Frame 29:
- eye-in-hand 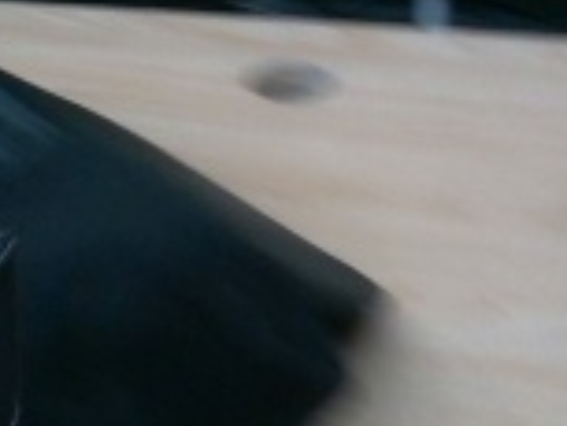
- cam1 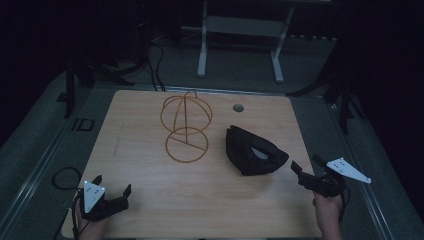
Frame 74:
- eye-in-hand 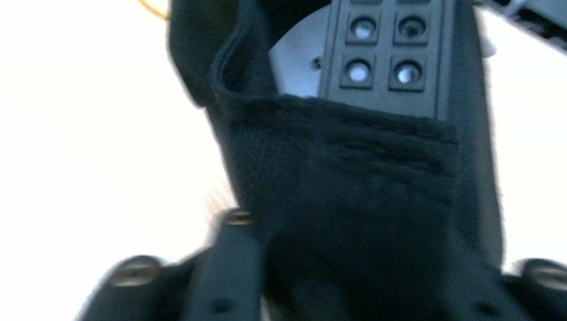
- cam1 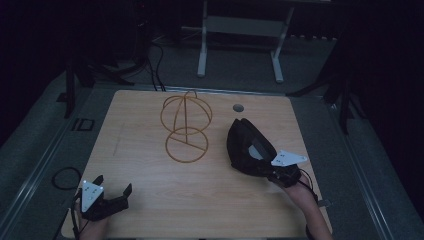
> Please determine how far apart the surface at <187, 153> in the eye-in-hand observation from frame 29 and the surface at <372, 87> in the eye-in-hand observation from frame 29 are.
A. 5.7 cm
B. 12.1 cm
B
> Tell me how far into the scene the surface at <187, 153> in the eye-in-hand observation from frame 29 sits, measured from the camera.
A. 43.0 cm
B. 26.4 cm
A
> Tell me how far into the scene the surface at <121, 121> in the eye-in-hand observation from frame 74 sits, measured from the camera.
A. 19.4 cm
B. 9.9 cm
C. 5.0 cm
A
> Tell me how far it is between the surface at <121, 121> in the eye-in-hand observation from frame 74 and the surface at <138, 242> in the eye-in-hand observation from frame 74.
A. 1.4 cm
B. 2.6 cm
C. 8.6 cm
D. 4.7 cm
C
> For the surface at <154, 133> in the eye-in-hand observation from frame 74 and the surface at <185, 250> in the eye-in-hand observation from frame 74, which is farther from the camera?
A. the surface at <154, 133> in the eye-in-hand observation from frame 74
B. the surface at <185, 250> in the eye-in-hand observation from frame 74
A
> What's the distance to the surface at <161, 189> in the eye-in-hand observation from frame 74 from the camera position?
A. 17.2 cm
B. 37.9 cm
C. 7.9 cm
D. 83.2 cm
A
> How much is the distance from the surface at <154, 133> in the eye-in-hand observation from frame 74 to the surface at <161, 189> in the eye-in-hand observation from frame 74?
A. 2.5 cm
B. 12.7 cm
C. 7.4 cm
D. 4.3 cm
D
